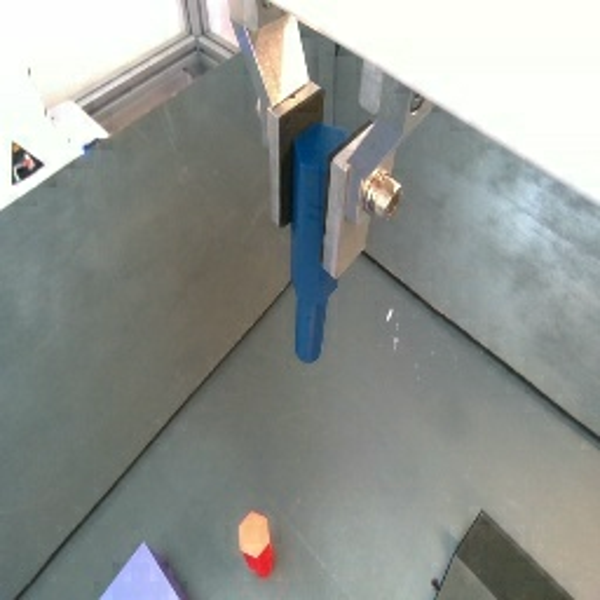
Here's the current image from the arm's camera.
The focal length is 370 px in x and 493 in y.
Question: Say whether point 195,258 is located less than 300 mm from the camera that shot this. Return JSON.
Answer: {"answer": false}

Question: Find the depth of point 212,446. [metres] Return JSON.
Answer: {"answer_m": 0.380}

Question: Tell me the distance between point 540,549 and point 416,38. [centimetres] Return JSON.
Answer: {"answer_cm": 39.4}

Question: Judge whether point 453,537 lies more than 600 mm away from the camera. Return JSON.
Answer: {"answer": false}

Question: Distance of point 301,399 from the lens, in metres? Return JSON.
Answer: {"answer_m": 0.405}

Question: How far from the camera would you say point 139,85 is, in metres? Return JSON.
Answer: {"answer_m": 0.748}

